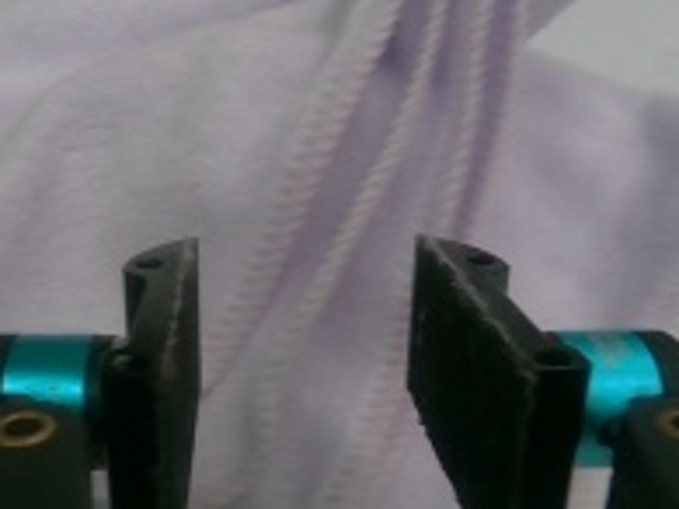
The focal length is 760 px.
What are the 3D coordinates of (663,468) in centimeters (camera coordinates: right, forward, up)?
(2.7, 6.7, -1.8)

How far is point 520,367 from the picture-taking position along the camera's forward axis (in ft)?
0.25

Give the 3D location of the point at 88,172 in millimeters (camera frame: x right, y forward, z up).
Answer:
(-62, 182, 20)

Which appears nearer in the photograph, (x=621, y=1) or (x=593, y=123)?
(x=593, y=123)

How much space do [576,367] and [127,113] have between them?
146 millimetres

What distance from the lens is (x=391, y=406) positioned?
15.4 cm

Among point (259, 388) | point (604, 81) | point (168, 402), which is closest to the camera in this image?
point (168, 402)

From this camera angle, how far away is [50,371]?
0.244ft

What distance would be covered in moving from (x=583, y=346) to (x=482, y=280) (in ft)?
0.05

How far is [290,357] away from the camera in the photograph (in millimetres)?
158

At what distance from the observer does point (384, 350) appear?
164mm

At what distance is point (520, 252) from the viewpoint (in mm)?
191

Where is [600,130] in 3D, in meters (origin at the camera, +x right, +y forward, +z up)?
(0.070, 0.220, 0.034)

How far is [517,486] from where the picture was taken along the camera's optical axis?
3.10 inches

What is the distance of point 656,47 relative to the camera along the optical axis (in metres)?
0.25

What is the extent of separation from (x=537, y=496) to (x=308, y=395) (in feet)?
0.27

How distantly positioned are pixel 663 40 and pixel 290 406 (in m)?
0.17

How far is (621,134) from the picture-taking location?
8.66 inches

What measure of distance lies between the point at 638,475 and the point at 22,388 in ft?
0.19

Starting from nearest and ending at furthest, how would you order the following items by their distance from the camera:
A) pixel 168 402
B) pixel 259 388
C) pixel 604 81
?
1. pixel 168 402
2. pixel 259 388
3. pixel 604 81

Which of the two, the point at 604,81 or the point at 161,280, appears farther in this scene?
the point at 604,81

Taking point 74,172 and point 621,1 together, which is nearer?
point 74,172

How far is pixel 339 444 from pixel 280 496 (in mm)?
17
